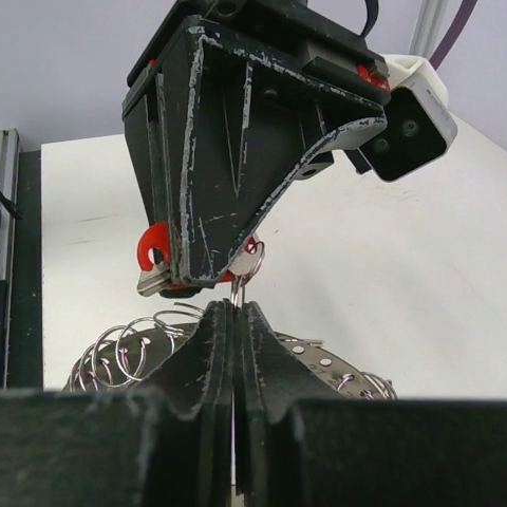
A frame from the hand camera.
Prompt: In the left-right direction, how far is the silver key near column 153, row 284 from the fingers in centimeters? Number only. Positive means right.
Response: -2.6

